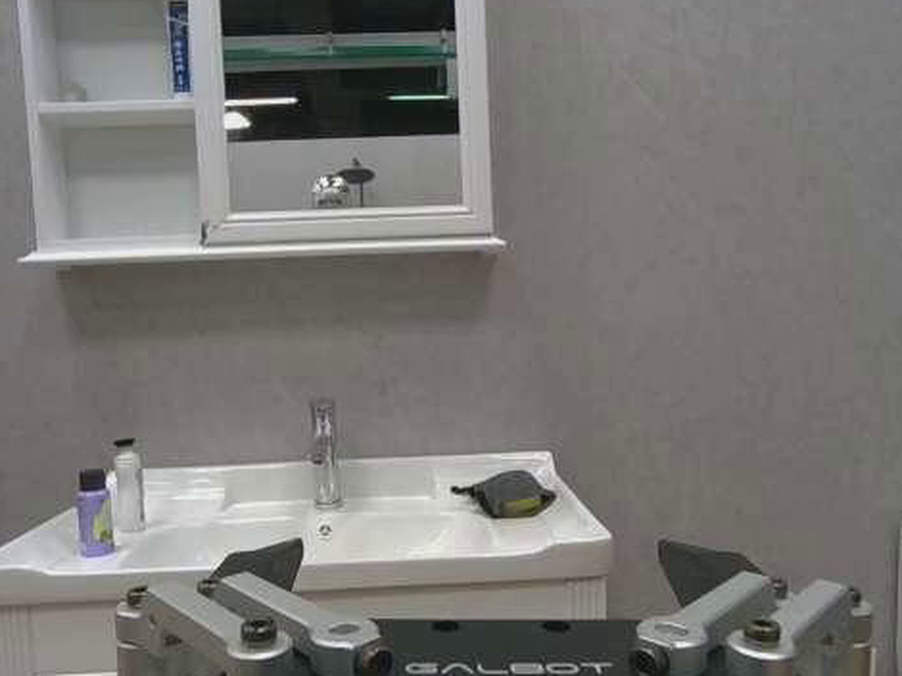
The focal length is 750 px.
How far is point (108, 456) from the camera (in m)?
1.355
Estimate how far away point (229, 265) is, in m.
1.339
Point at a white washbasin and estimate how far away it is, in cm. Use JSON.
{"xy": [402, 531], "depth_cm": 124.8}
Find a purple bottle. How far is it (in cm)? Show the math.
Pixel: (94, 496)
Edges: (92, 469), (97, 555)
Span in pixels = √((97 - 92)² + (555 - 469)²) = 86 px
Real span ≈ 12.3 cm
Distance from the camera = focal length × real span / span in pixels = 750 × 12.3 / 86 = 107.3 cm
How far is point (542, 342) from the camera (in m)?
1.377
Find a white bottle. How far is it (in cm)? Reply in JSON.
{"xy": [129, 467], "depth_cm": 117.7}
